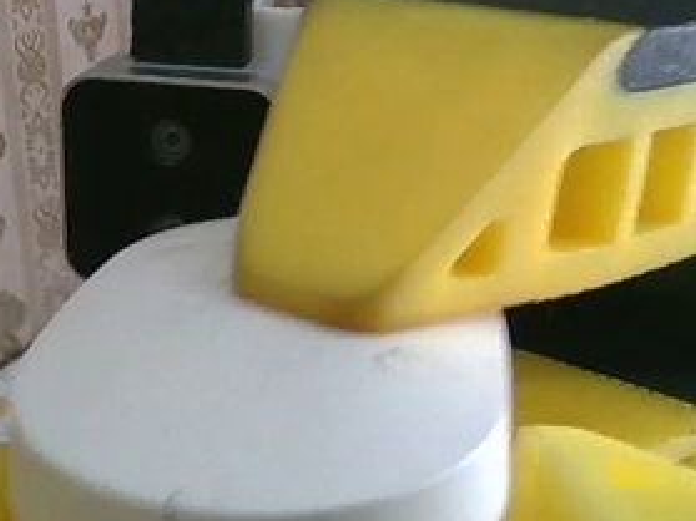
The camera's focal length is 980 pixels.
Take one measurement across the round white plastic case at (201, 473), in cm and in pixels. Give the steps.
True size ≈ 3.7 cm
Edges: (11, 473), (510, 473)
Apparent size = 510 − 11 = 499 px
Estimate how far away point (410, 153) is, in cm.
8.2
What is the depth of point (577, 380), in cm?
13.8
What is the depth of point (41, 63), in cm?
76.2
